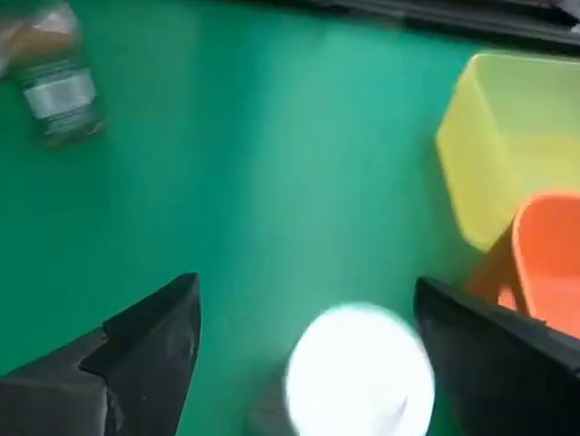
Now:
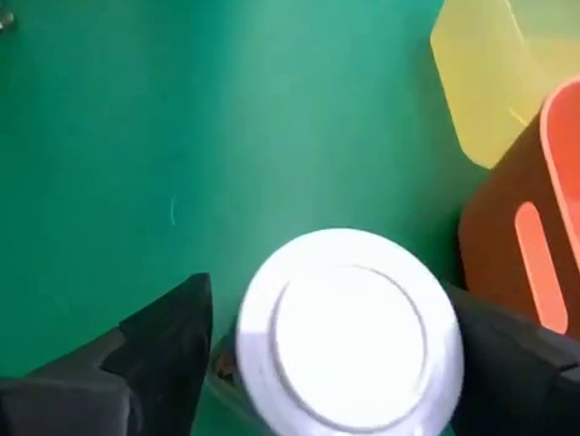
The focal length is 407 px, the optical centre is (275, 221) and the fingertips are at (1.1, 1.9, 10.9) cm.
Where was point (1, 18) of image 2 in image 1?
[94, 127]
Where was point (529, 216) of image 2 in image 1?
[507, 296]
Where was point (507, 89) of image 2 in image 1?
[496, 191]
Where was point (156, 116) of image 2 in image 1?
[203, 200]
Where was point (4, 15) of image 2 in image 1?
[96, 125]
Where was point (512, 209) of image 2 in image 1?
[497, 290]
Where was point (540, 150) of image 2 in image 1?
[511, 248]
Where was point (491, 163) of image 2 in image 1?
[486, 248]
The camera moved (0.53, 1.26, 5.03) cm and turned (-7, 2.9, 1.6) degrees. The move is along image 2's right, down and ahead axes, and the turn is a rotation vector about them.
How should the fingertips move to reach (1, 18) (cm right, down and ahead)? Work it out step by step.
In image 1: (94, 127)
Lens distortion: small
Corrected for the turn = (94, 127) rotated by (7, -2.9, -1.6) degrees = (58, 76)
Parallax in y = 76 - 18 = 58 px
Pixels from centre = 76 - 221 = -145 px
Depth = (focal length · move down - pixels from centre · move ahead) / parallax = (407 · 1.26 - (-145) · 5.03) / 58 = (512.82 - (-729.35)) / 58 = 1242.17 / 58 = 21.4 cm
Right of the camera ≈ -14.6 cm
Down from the camera ≈ -10.8 cm
From the fingertips = (right, down, depth) - fingertips = (-14.6, -10.8, 21.4) - (1.1, 1.9, 10.9) = (-15.7, -12.7, 10.5) cm
Between the fingers? no
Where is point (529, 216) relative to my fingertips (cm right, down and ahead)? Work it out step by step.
In image 1: (507, 296)
Lens distortion: small
Corrected for the turn = (507, 296) rotated by (7, -2.9, -1.6) degrees = (479, 238)
Parallax in x = 479 - 529 = -50 px
Pixels from centre = 479 - 275 = 204 px
Depth = (focal length · move right - pixels from centre · move ahead) / parallax = (407 · 0.53 - 204 · 5.03) / (-50) = (215.71 - 1026.12) / (-50) = -810.41 / (-50) = 16.2 cm
Right of the camera = (x - centre x) · depth / focal length = (529 - 275) · 16.2 / 407 = 10.1 cm
Down from the camera = (y - centre y) · depth / focal length = (216 - 221) · 16.2 / 407 = -0.2 cm
From the fingertips = (right, down, depth) - fingertips = (10.1, -0.2, 16.2) - (1.1, 1.9, 10.9) = (9.0, -2.1, 5.3) cm
Between the fingers? no
